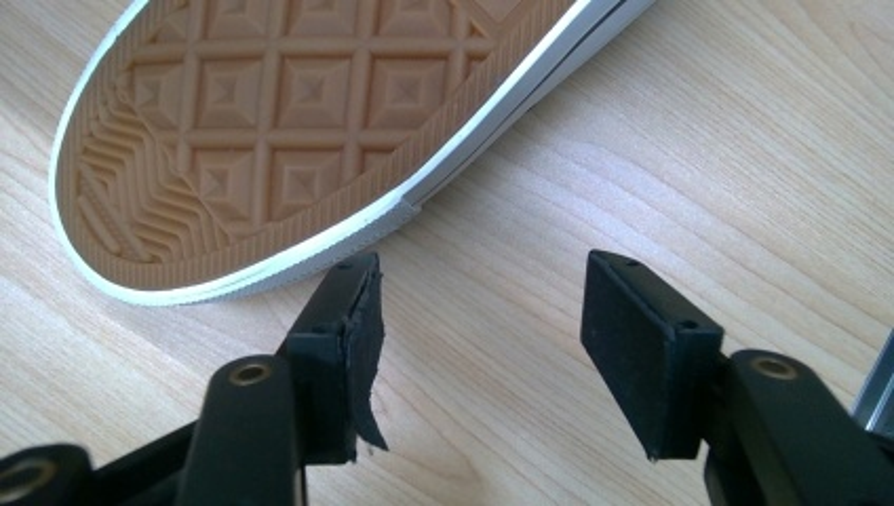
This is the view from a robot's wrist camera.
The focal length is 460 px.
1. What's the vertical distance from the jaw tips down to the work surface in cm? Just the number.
5.4
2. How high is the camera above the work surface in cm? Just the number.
16.5
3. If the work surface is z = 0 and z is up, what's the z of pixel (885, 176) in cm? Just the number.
0.0
